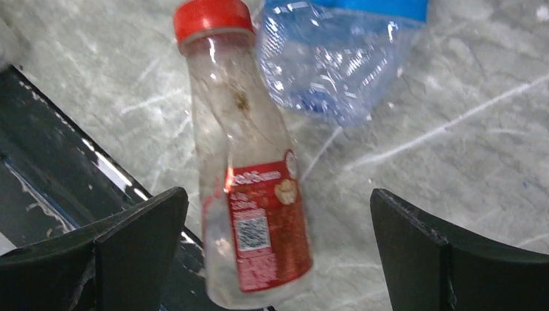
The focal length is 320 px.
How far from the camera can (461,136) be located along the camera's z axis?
163mm

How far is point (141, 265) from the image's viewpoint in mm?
108

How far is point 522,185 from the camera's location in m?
0.158

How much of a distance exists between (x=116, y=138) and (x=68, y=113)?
0.043 m

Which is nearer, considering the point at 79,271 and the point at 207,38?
the point at 79,271

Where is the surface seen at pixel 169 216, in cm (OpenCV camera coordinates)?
(-4.3, 2.5, 13.3)

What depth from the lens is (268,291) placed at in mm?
141

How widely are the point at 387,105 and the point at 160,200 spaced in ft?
0.404

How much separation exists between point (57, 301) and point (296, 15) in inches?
4.92

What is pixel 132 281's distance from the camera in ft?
0.336

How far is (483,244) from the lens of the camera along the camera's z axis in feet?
0.252

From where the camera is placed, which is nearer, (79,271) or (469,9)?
(79,271)

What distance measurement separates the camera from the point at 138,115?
218mm

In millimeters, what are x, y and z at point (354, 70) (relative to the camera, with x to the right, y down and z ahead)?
(35, -37, 138)

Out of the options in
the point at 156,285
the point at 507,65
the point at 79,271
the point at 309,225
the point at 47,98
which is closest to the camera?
the point at 79,271

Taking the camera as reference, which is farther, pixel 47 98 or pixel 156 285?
pixel 47 98

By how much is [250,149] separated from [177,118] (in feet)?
0.277

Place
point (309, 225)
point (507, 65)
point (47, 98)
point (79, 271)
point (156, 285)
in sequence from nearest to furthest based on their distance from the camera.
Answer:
point (79, 271) < point (156, 285) < point (507, 65) < point (309, 225) < point (47, 98)

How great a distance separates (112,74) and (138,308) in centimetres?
16.5

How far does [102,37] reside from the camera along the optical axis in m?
0.215

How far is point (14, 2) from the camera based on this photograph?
0.231 m

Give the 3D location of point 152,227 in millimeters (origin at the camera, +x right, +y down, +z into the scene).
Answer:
(-44, 26, 116)

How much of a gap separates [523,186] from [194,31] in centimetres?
18.4
